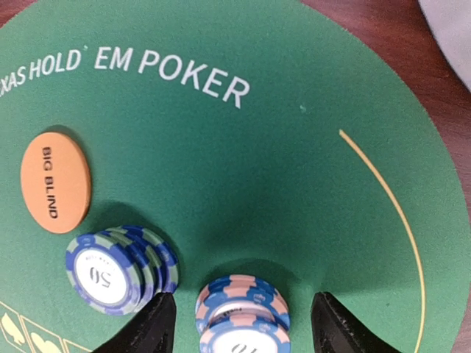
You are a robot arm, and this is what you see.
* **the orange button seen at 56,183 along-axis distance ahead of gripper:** 2.4 centimeters
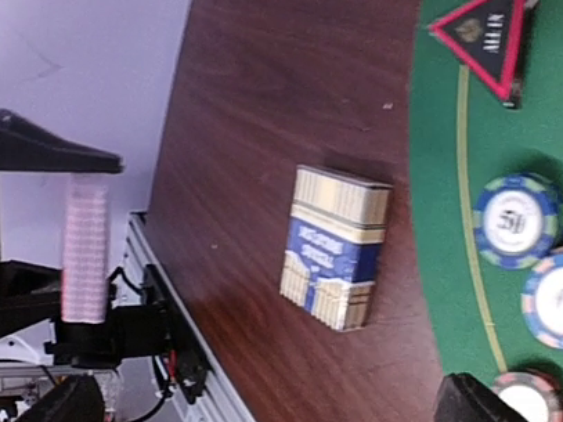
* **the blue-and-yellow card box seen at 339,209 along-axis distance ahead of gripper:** 17.4 centimeters
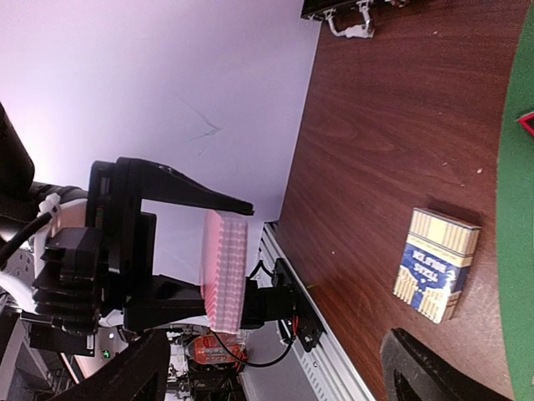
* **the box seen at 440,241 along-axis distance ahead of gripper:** 11.7 centimeters
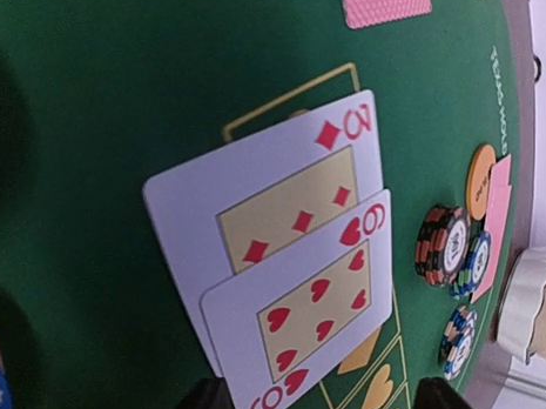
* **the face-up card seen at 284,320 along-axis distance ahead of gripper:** 3.2 centimeters
